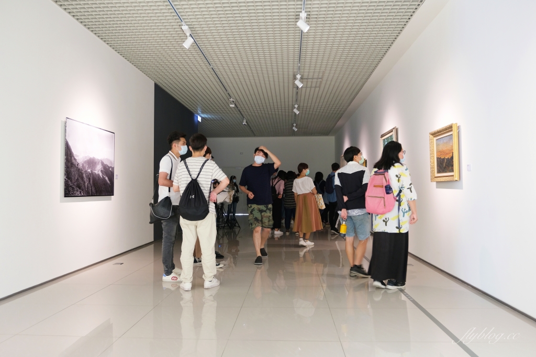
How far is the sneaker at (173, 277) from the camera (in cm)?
468.6
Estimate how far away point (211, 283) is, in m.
4.340
